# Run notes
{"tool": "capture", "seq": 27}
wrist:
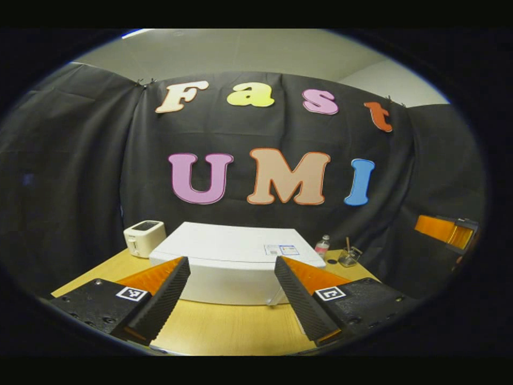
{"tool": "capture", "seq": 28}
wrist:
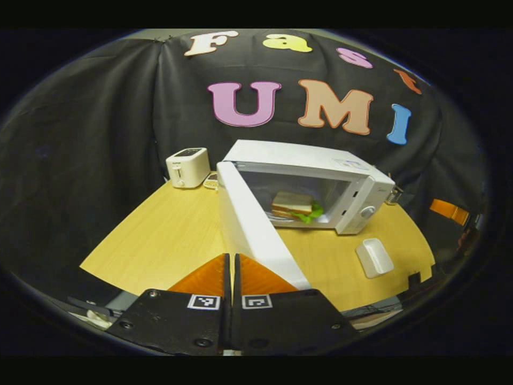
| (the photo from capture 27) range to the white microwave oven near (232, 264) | 32 cm |
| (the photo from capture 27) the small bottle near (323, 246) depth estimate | 66 cm |
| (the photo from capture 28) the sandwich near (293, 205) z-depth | 44 cm |
